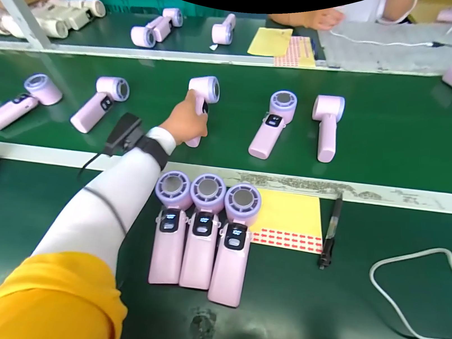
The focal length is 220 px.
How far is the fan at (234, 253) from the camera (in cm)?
34.0
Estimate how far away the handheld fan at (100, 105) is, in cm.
54.5
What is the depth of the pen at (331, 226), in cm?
36.4
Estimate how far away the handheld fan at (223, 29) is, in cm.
77.7
